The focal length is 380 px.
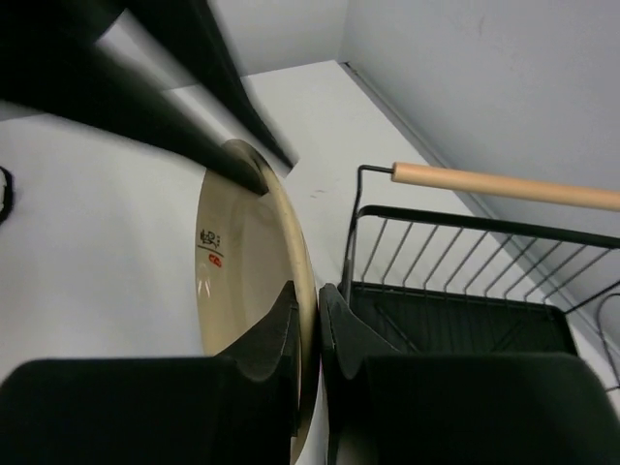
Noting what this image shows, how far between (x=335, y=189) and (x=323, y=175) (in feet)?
0.117

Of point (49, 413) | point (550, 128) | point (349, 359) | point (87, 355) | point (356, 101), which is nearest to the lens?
point (49, 413)

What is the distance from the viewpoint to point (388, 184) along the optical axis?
0.646 metres

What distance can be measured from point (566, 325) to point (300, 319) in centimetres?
49.7

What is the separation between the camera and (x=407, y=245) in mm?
576

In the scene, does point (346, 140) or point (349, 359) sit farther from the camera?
point (346, 140)

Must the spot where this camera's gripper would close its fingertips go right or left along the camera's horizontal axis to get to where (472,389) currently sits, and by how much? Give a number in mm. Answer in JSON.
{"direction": "right", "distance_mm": 16}

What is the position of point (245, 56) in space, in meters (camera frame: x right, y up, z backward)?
(-0.163, 0.411, -0.864)

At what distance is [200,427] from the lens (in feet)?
0.113

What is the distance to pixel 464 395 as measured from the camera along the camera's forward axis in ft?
0.105

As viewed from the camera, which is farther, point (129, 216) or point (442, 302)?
point (129, 216)

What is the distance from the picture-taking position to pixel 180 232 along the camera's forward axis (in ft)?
1.800

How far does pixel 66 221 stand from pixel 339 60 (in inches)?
29.26

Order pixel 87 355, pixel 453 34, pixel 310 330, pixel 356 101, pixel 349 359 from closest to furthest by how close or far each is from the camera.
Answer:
1. pixel 349 359
2. pixel 310 330
3. pixel 87 355
4. pixel 453 34
5. pixel 356 101

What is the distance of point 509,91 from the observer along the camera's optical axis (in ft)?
1.927

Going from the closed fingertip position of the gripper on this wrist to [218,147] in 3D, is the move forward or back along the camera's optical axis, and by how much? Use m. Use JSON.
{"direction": "back", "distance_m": 0.020}

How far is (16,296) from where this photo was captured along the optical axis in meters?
0.469

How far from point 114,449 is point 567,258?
66.3 centimetres

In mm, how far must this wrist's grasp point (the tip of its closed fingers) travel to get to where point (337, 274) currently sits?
388

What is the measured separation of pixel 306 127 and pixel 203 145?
61.7cm

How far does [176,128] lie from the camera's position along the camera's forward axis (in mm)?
112

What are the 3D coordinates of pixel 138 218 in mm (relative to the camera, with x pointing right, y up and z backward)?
(-263, 27, -556)

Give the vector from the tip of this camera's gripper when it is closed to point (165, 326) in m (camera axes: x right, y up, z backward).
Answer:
(-0.184, -0.089, -0.317)

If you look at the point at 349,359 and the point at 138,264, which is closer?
the point at 349,359

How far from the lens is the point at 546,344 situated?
47.6 cm

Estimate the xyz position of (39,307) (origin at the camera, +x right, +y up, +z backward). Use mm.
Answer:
(-342, -87, -463)

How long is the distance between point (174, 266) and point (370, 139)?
41.6cm
